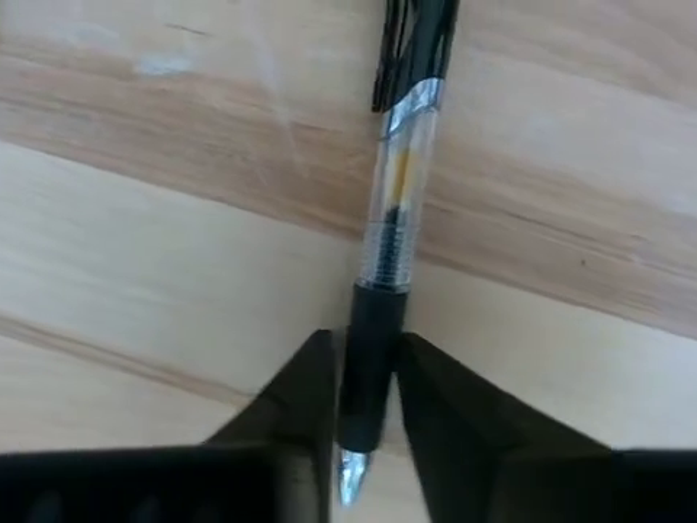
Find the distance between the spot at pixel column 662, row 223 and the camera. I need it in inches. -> about 3.8 in
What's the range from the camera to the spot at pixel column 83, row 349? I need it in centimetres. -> about 10.2 cm
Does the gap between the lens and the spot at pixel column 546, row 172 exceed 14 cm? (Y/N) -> N
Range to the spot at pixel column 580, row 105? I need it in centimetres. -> about 9.4 cm
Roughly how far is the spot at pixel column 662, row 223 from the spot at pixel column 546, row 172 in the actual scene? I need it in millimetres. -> about 26 mm
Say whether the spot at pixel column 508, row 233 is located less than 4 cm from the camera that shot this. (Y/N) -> N
